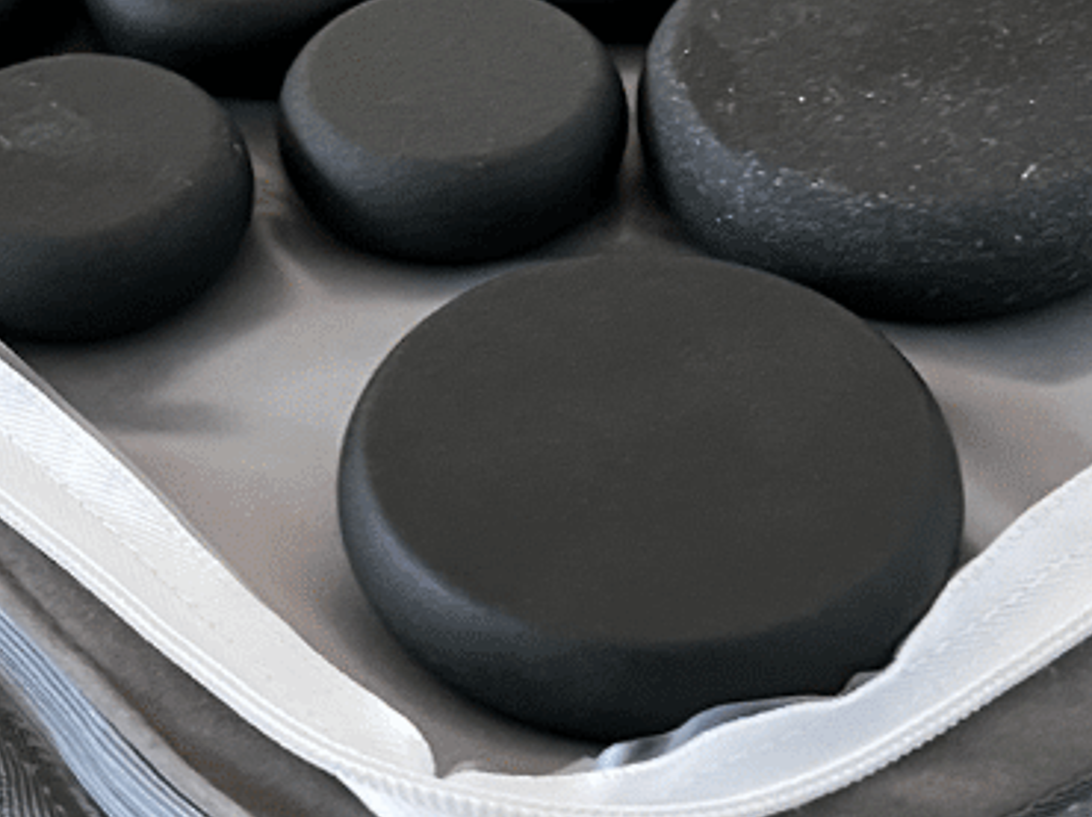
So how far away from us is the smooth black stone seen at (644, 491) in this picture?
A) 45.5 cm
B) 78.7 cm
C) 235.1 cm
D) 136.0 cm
A

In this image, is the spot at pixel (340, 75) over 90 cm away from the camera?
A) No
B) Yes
A

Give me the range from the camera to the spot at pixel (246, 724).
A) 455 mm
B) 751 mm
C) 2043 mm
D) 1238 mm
A

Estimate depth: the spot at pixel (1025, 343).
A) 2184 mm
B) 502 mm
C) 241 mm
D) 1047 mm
B

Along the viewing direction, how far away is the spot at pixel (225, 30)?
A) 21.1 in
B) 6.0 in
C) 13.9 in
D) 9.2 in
A

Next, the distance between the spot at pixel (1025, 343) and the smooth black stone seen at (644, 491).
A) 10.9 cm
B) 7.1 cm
B

